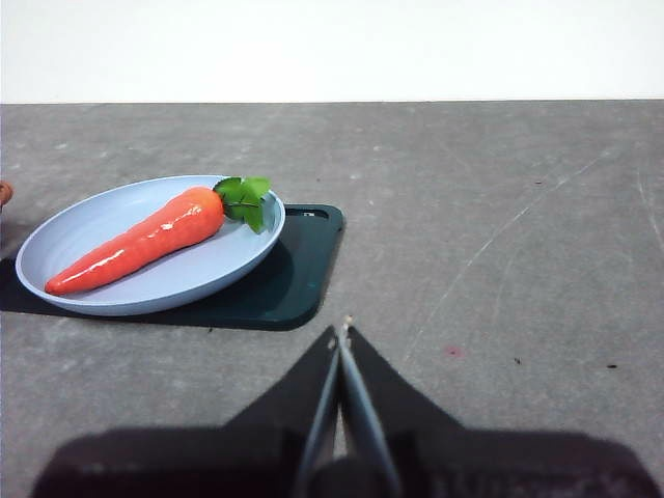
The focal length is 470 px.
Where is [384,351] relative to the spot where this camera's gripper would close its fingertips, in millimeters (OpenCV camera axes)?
(26, 35, 168)

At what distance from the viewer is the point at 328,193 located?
0.475 metres

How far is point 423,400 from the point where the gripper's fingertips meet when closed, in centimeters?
3.8

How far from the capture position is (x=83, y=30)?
2.413 ft

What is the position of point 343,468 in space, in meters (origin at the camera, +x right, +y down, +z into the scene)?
(0.001, 0.049, 0.105)

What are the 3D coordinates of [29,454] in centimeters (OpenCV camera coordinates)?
(-16.1, 10.8, 24.2)

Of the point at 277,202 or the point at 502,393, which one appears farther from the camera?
the point at 277,202

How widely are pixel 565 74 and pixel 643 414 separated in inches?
22.62

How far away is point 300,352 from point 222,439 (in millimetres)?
243

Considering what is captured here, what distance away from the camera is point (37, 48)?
2.490 feet

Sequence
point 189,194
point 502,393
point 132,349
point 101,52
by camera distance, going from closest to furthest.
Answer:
point 502,393, point 132,349, point 189,194, point 101,52

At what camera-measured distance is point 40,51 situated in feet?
2.499

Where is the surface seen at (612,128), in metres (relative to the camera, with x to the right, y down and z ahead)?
(0.339, -0.149, 0.585)

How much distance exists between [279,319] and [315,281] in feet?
0.145

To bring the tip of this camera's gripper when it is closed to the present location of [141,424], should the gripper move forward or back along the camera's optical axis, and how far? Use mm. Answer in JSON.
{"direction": "forward", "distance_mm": 132}

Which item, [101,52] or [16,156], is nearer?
[16,156]

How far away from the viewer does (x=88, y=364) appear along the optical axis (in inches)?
11.57

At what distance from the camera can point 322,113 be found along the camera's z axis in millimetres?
694

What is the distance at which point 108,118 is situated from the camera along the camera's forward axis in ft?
2.362

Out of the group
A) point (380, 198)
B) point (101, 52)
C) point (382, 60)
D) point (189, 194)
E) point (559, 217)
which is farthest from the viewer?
point (101, 52)

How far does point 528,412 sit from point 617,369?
0.065m

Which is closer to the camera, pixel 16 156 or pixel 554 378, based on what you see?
pixel 554 378

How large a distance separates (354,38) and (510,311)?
0.523 m

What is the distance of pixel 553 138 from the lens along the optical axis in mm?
565

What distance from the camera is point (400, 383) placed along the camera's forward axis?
95 millimetres

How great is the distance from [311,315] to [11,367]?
0.624 feet

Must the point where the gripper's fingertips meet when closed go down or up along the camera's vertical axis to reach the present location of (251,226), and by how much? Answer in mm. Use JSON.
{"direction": "up", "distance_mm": 48}
